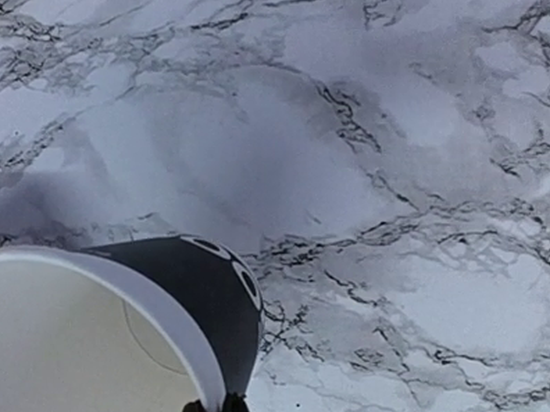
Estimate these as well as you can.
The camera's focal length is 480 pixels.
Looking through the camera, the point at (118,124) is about 24.2cm away.
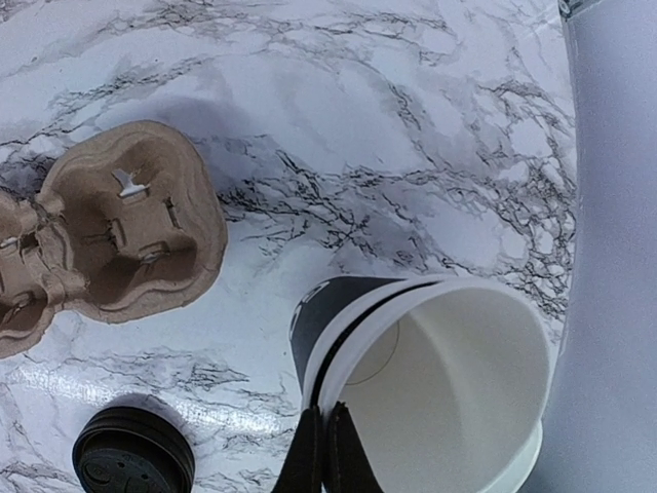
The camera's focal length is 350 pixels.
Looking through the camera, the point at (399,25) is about 25.6cm away.
